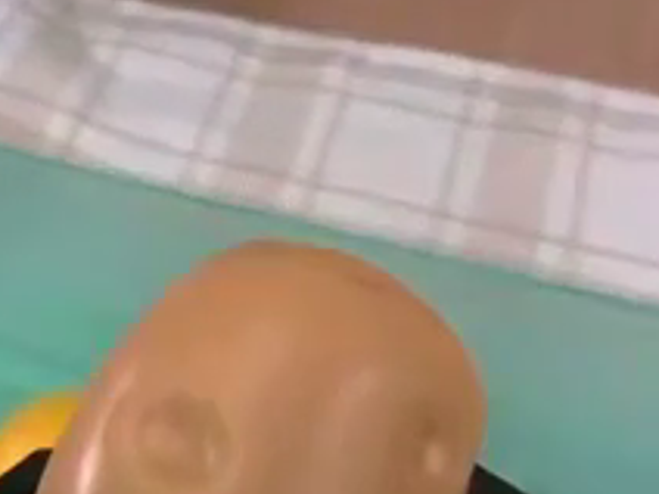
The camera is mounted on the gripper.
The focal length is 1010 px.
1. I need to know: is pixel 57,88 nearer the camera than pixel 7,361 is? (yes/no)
no
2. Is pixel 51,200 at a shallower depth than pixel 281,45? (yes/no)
yes
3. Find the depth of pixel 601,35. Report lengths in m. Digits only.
0.352
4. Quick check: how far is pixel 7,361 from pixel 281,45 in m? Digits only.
0.143
